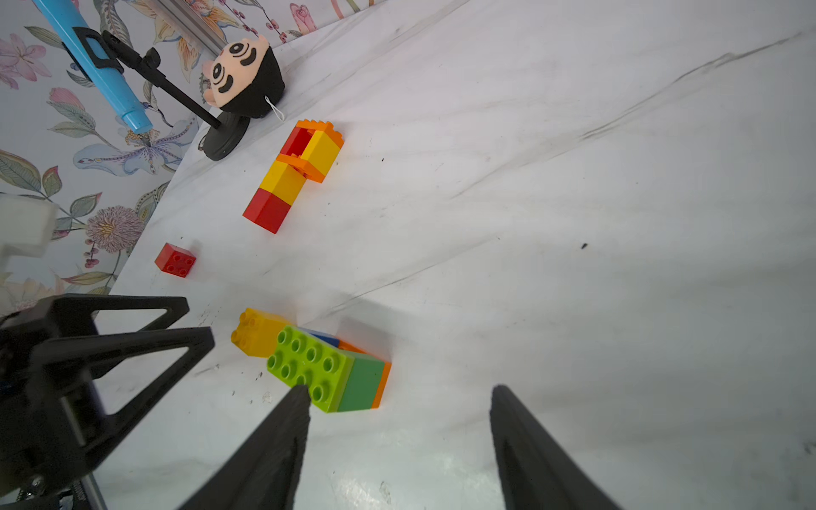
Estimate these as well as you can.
My fingers vs the green brick at (304, 362): how far apart, left to right? (Unit: centimetres) Digits only. Positive means left. 6.4
My fingers vs the yellow brick at (284, 181): how far apart, left to right? (Unit: centimetres) Digits only. Count left as positive. 14.0
What's the forward offset of the green brick at (304, 362) from the fingertips along the tool axis? (Unit: centimetres) Digits only. 7.4
How far is the yellow brick at (284, 181) in front of your fingers, counting only the gripper's forward direction? (Unit: centimetres) Digits only. 27.7
